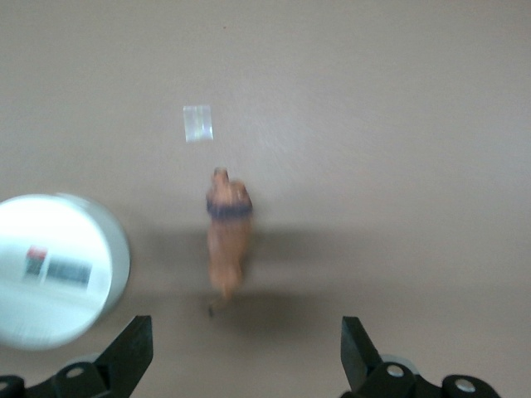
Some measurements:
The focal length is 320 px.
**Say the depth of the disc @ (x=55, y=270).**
25.9 centimetres

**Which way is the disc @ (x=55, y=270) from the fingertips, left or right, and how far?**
Left by 16.3 centimetres

